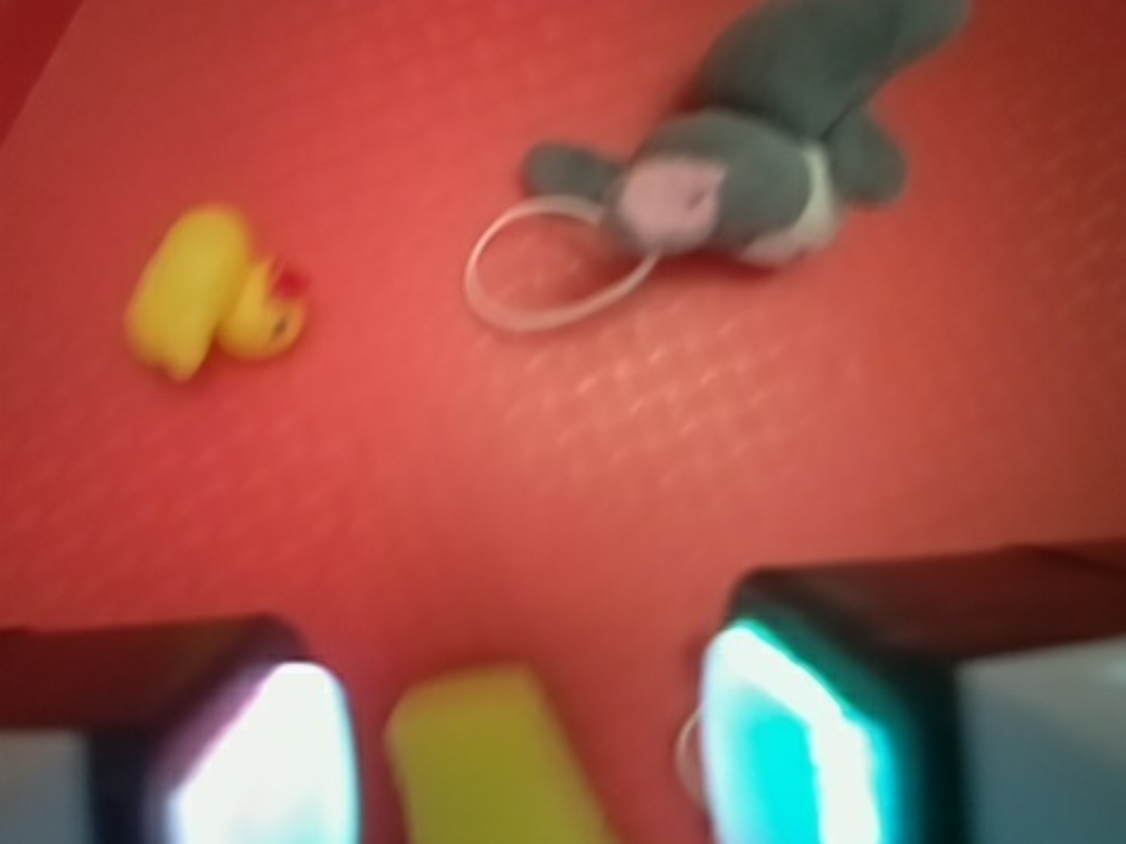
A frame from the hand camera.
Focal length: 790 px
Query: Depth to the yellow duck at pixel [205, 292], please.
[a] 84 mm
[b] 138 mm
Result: [b]
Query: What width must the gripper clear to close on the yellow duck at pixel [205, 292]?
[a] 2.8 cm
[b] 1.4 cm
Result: [a]
